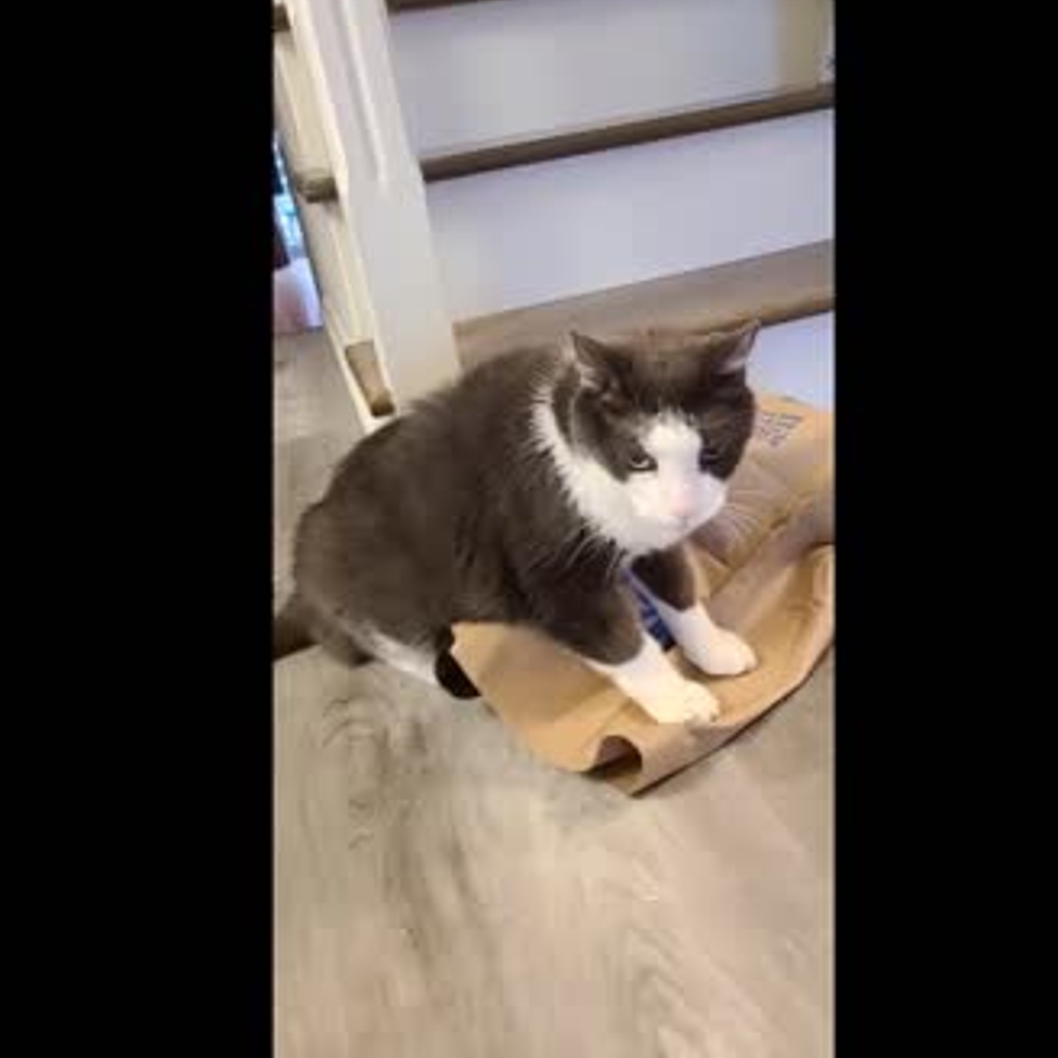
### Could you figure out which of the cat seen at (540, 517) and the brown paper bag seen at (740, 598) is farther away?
brown paper bag

